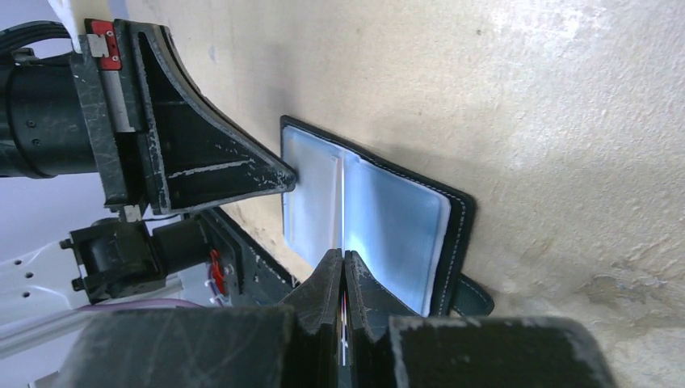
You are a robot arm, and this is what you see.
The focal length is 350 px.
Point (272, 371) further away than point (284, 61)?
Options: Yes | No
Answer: No
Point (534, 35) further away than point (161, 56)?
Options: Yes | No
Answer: No
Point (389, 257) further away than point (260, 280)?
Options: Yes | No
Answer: No
